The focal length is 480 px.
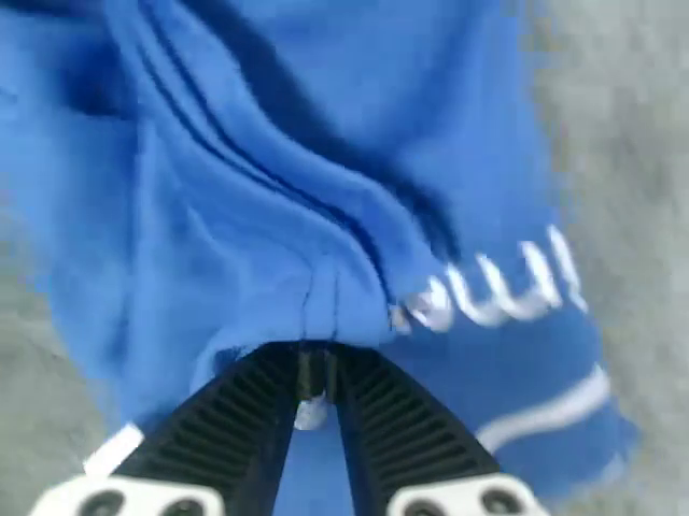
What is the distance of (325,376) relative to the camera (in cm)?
12.1

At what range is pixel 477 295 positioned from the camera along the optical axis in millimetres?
125

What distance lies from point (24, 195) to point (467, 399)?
122 mm

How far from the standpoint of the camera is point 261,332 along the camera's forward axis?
122 millimetres

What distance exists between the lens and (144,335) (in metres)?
0.126

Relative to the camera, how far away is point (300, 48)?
11.2cm

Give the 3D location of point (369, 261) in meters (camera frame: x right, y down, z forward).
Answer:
(0.004, 0.001, 0.119)

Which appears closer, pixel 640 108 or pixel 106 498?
pixel 106 498

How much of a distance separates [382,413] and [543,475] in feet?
0.216

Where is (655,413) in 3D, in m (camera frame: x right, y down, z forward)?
(0.092, 0.047, 0.149)

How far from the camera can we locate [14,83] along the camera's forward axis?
0.108 meters

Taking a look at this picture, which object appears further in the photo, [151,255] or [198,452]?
[151,255]

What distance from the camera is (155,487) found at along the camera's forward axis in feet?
0.242

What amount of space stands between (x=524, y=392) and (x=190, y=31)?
0.397 feet

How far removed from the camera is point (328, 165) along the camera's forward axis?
0.116 m

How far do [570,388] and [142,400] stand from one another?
114mm

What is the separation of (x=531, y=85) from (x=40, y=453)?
0.170 meters

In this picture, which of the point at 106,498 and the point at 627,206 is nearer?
the point at 106,498

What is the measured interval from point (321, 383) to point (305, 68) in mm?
76

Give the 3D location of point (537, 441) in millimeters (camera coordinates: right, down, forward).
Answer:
(49, 49, 132)

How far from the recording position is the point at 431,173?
0.389 ft
